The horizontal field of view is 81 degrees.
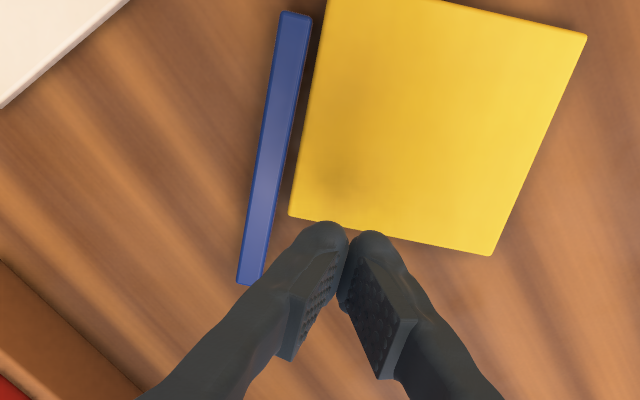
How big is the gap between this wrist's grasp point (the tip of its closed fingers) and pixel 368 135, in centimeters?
5.6

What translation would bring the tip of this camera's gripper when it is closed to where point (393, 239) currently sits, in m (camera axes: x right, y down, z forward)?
(0.029, -0.001, 0.056)

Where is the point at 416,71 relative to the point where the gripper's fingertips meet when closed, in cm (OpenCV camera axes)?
(3.0, -7.2, 1.4)

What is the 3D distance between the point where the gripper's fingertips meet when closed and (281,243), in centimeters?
6.6

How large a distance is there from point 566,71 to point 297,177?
0.12 meters

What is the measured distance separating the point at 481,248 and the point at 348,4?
122 mm

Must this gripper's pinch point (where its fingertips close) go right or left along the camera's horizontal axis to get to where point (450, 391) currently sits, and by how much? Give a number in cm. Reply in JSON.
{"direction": "right", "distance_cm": 2.0}

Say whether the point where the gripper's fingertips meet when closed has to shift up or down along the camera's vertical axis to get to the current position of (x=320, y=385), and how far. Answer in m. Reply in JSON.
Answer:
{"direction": "down", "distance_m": 0.093}

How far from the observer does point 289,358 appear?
0.10m

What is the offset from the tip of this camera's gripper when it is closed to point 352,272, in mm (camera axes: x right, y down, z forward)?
(3, 3, -12)

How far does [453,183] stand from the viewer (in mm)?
165

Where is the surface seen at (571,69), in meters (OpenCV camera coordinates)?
(0.098, -0.051, 0.146)

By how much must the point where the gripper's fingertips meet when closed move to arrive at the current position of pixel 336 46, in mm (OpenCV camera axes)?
(-1, -81, 12)

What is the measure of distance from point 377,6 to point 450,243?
0.11 meters

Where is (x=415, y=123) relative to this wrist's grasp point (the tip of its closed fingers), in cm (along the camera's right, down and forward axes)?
(3.2, -5.3, 2.2)

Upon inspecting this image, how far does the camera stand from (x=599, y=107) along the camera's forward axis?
0.532 feet

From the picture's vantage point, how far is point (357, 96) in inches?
6.02

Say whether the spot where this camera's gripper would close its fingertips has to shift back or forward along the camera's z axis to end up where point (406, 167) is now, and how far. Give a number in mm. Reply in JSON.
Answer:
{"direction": "forward", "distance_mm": 29}

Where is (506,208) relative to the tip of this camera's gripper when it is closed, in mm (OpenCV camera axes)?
(76, -17, 35)

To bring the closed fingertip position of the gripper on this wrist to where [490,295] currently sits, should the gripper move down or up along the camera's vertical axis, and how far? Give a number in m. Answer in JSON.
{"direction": "down", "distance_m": 0.030}
